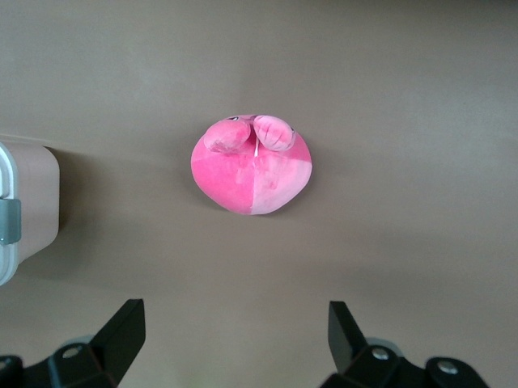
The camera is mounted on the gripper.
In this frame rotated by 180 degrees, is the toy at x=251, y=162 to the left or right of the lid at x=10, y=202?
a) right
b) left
b) left
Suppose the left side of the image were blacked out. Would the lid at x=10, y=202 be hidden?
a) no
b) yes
b) yes
